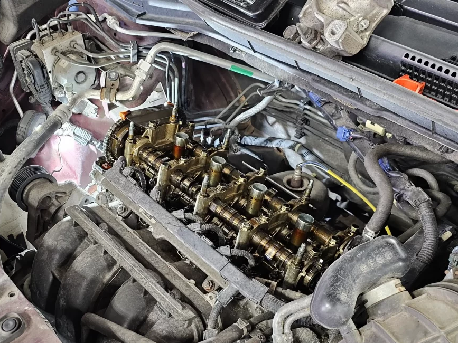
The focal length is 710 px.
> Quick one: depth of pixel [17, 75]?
149 centimeters
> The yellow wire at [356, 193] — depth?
127 centimeters
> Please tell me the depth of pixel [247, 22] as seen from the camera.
105 centimeters
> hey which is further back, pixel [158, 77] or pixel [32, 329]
Pixel [158, 77]
